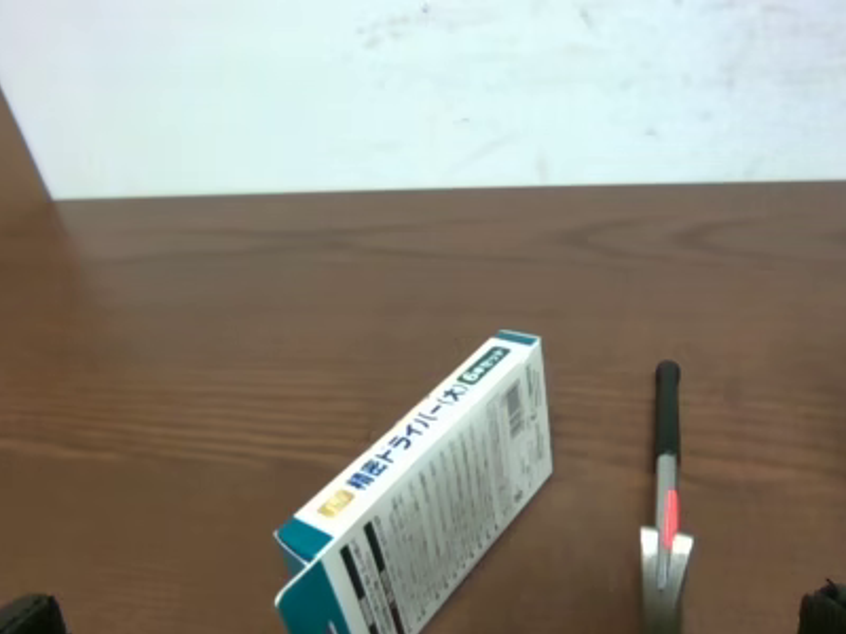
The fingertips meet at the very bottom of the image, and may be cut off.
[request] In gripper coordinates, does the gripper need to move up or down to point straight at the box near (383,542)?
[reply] Down.
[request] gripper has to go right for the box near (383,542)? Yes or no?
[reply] No.
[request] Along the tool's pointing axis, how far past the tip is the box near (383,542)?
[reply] 11.2 cm.
